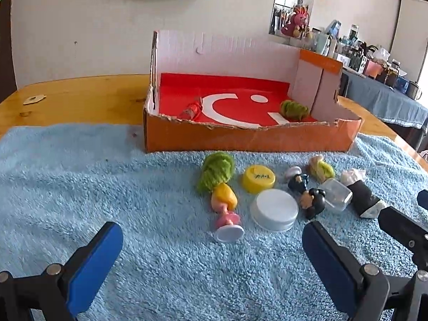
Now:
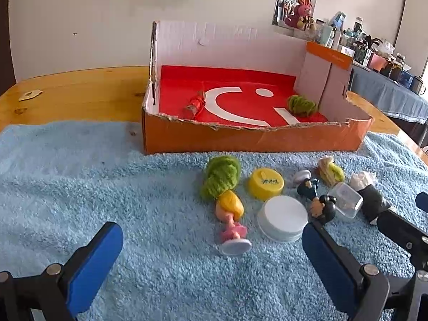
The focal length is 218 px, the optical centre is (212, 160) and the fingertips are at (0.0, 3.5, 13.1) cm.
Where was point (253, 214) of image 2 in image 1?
[246, 206]
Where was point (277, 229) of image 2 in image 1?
[269, 219]
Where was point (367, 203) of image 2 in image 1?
[357, 197]
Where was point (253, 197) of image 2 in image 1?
[246, 190]
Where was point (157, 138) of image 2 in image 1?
[157, 137]
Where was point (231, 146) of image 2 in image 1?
[226, 145]
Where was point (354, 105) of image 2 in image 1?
[345, 108]
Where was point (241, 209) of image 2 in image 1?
[235, 200]
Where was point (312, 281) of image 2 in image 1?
[304, 267]
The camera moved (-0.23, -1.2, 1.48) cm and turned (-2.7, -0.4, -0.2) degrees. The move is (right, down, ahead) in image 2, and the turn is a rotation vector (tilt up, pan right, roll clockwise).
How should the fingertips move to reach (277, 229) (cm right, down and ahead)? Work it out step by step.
Match in image 1: (269, 219)
Lens distortion: too large to triangulate
Depth ≈ 14.5 cm
Right of the camera ≈ 4.7 cm
Down from the camera ≈ 4.9 cm
Offset = (right, down, depth) - fingertips = (4.7, 4.9, 14.5) - (0.0, 3.5, 13.1) = (4.7, 1.4, 1.4) cm
Between the fingers? maybe
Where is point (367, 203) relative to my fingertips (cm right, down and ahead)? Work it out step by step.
Match in image 1: (357, 197)
Lens distortion: too large to triangulate
Depth ≈ 16.7 cm
Right of the camera ≈ 14.9 cm
Down from the camera ≈ 4.0 cm
Offset = (right, down, depth) - fingertips = (14.9, 4.0, 16.7) - (0.0, 3.5, 13.1) = (14.9, 0.5, 3.6) cm
Between the fingers? no
